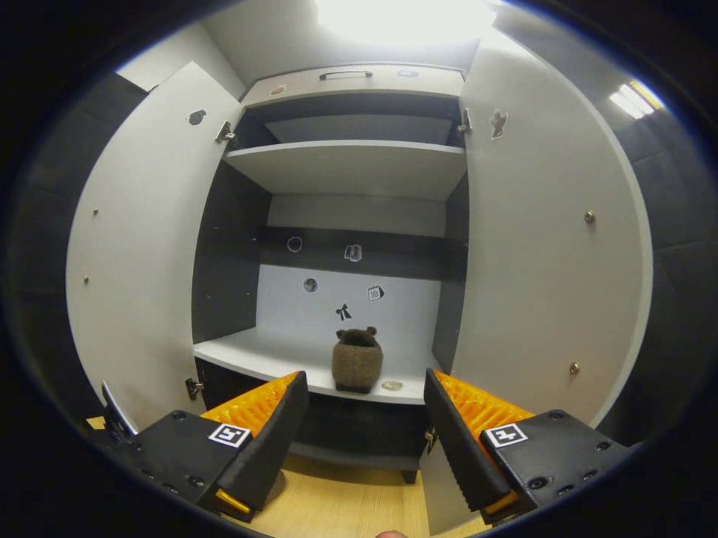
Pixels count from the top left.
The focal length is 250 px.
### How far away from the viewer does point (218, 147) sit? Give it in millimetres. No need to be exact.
363mm.

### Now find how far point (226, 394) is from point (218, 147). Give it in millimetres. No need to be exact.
620mm.

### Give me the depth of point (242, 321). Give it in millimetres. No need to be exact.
573mm.

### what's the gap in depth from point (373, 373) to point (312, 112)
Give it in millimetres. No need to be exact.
118mm.

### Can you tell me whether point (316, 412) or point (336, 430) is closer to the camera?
Point (336, 430).

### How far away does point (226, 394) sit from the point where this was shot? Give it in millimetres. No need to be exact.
434mm.

